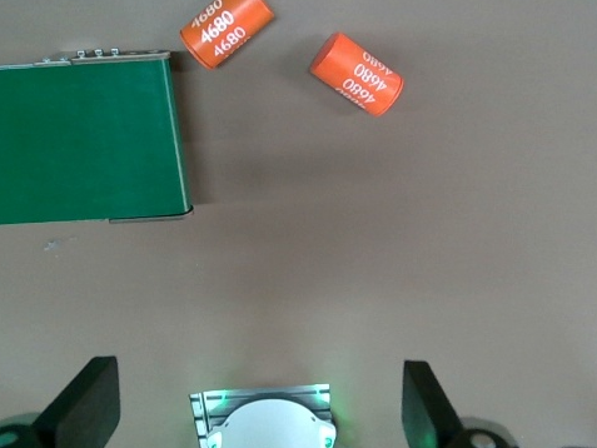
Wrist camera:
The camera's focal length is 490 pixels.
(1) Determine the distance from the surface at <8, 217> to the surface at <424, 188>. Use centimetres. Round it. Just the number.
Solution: 44
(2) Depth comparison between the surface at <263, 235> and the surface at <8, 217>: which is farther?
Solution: surface at <263, 235>
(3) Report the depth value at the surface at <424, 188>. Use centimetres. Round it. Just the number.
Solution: 56
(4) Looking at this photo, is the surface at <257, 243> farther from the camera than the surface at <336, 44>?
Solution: Yes
